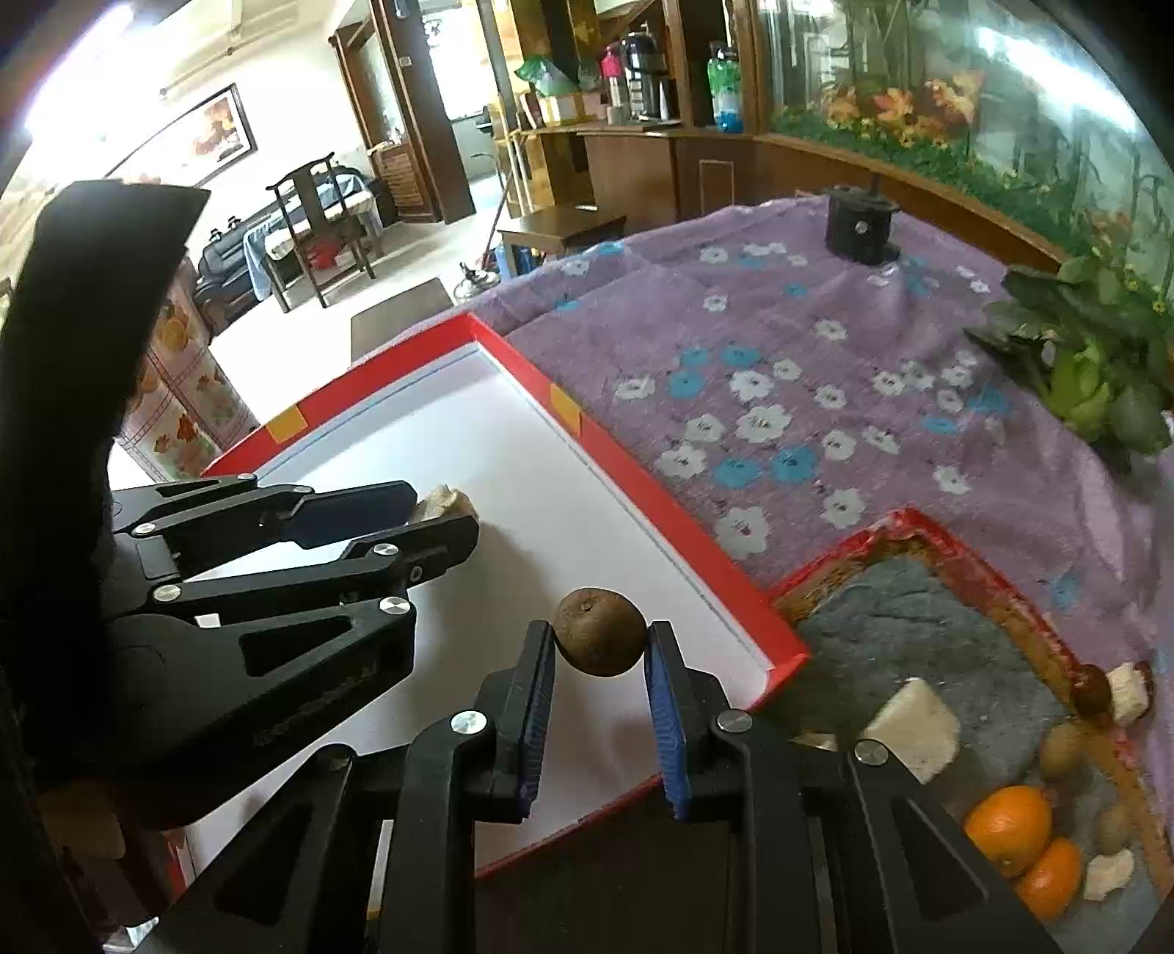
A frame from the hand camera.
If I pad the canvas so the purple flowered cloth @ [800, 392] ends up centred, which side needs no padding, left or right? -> left
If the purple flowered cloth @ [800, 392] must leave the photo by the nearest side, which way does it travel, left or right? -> right
